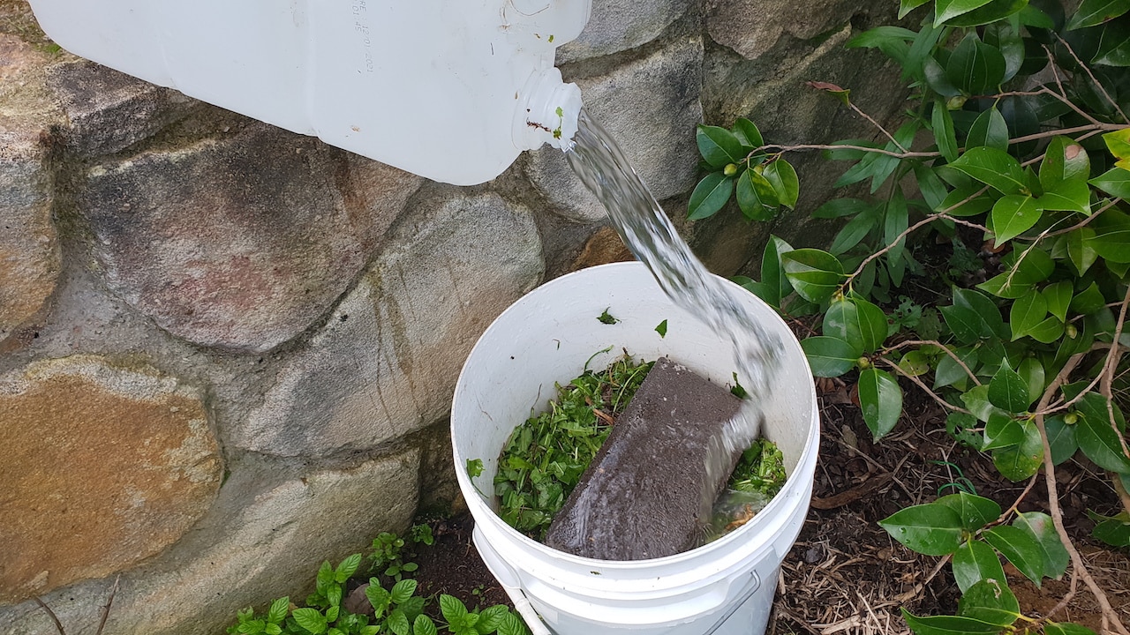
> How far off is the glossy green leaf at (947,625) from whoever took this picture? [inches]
29.2 in
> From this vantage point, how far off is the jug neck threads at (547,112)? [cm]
73.4 cm
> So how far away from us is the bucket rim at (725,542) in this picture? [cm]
78.5 cm
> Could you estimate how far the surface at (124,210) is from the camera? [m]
0.731 m
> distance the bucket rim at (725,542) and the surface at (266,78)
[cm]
49.6 cm
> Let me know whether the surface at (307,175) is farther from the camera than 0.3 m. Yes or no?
yes
